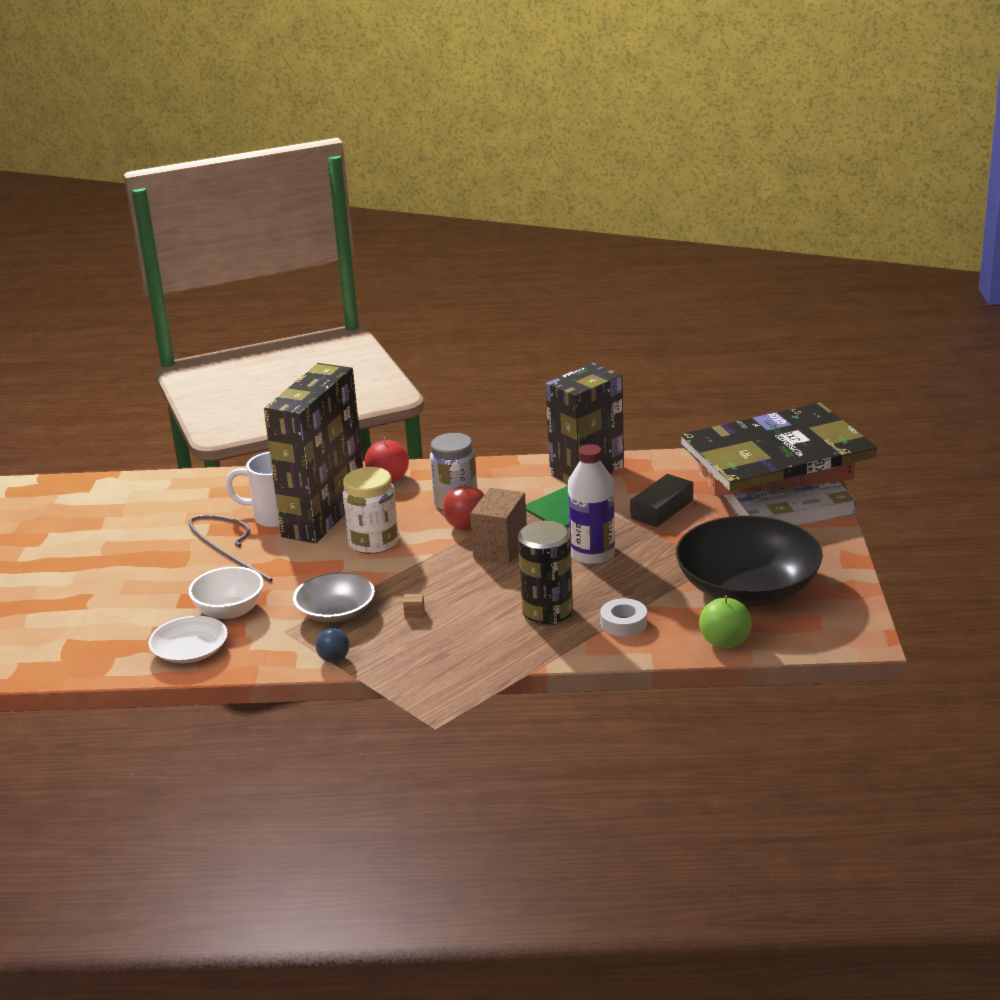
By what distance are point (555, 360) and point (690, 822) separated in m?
1.828

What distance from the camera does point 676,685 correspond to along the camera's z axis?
2047 millimetres

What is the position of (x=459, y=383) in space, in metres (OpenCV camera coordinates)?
(-0.103, -0.295, 4.208)

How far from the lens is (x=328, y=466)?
7.683ft

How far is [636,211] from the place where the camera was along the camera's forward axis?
5.011 m

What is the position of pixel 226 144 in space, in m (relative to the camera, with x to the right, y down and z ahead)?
(-0.907, -1.179, 5.510)

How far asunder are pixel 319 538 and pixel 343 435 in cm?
15.1

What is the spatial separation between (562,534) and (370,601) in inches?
10.69

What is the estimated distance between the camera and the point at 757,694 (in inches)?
118.14

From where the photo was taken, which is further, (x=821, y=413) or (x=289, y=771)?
(x=289, y=771)

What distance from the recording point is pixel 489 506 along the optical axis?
2263 millimetres

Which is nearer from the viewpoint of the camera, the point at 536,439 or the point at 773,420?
the point at 773,420

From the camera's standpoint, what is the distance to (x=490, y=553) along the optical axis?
227.0 cm

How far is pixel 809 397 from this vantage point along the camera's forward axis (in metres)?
4.034

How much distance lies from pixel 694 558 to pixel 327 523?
1.736 feet

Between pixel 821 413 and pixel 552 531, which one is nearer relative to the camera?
pixel 552 531

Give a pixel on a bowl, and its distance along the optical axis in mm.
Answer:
(749, 558), 2233 mm

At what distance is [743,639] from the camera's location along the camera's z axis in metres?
2.050
